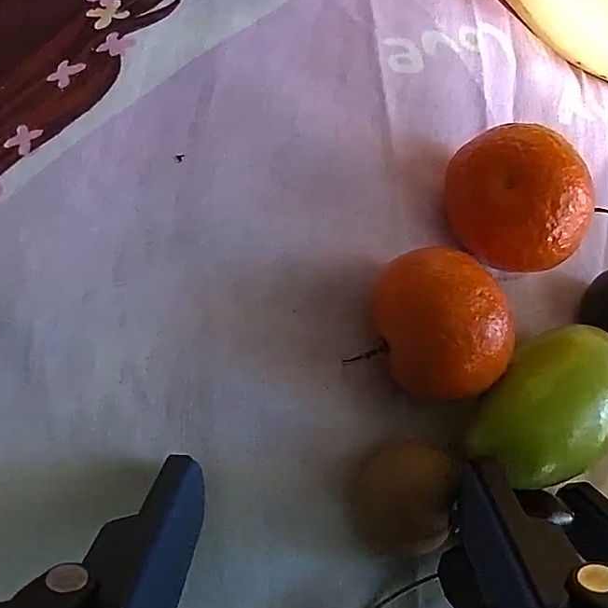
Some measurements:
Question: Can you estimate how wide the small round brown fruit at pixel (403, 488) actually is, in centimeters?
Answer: 2.3

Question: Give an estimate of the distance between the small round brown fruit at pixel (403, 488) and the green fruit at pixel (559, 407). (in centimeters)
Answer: 3.9

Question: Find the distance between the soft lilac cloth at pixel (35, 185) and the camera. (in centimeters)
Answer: 13.1

